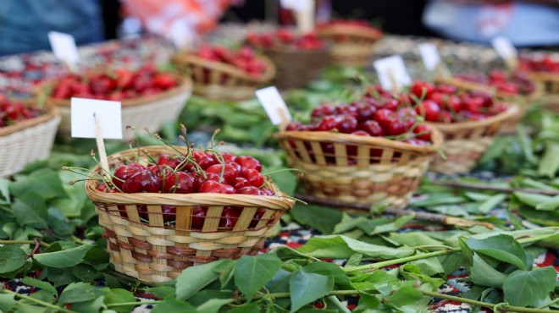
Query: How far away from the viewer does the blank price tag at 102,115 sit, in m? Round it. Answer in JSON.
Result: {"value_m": 1.19}
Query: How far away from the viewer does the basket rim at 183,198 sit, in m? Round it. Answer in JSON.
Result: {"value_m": 1.02}
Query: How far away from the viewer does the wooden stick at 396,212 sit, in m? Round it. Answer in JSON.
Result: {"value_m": 1.37}
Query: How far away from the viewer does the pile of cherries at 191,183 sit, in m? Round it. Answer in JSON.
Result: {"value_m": 1.08}
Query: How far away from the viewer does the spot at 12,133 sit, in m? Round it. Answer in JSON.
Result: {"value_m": 1.38}
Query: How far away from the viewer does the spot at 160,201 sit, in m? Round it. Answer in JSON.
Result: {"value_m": 1.02}
